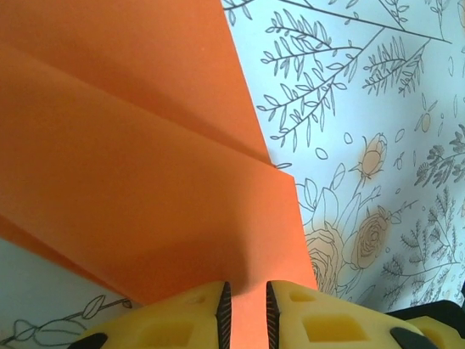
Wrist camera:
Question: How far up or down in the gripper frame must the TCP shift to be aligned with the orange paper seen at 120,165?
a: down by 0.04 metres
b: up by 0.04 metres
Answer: b

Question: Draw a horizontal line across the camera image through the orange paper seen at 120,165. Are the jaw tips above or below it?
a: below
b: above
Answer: a

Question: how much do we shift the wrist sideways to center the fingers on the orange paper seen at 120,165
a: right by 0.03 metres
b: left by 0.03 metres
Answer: b

